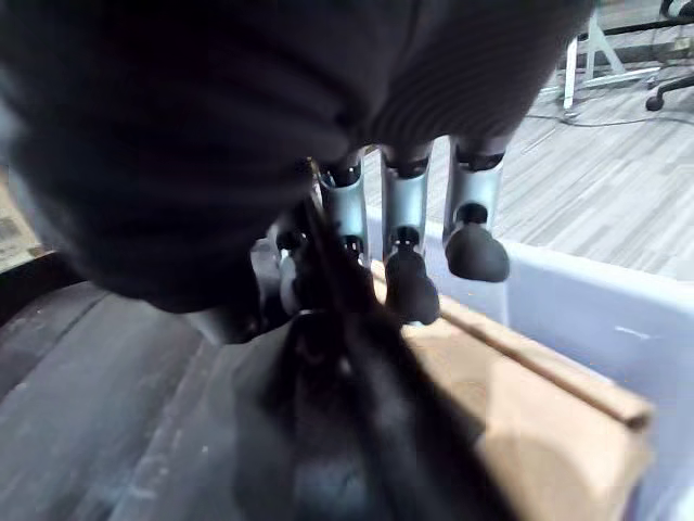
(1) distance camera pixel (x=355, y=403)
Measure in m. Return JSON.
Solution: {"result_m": 0.089}
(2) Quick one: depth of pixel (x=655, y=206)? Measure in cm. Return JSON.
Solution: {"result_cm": 90.1}
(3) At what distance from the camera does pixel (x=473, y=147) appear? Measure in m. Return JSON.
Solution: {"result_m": 0.097}
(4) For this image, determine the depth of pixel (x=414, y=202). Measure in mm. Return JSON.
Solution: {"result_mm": 113}
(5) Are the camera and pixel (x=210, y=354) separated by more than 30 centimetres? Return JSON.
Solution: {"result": false}
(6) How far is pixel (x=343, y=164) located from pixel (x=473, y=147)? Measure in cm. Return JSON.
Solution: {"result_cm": 3.7}
